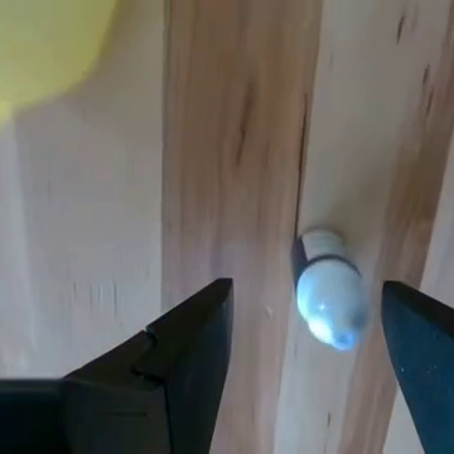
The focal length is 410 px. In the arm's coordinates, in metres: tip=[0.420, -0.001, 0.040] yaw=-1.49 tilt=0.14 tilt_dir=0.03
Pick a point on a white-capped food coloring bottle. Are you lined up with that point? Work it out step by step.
White-capped food coloring bottle: at (327, 289)
Spot straight below the gripper: (315, 302)
Gap right in the image ≈ 0.003 m
Gap up in the image ≈ 0.007 m
Image right, in the arm's axes = (cos(yaw), sin(yaw)) = (cos(-1.49), sin(-1.49)) = (0.081, -0.997)
Image up, in the arm's axes = (-sin(yaw), cos(yaw)) = (0.997, 0.081)
Move = gap right · image right + gap up · image up = 0.003 · (0.081, -0.997) + 0.007 · (0.997, 0.081) = (0.007, -0.002) m
Target = tip + move = (0.420, -0.001) + (0.007, -0.002) = (0.427, -0.003) m
Length of the move = √(0.007² + (-0.002)²) = 0.007 m
Lined up (within 0.02 m)? 0.007 < 0.02, so yes
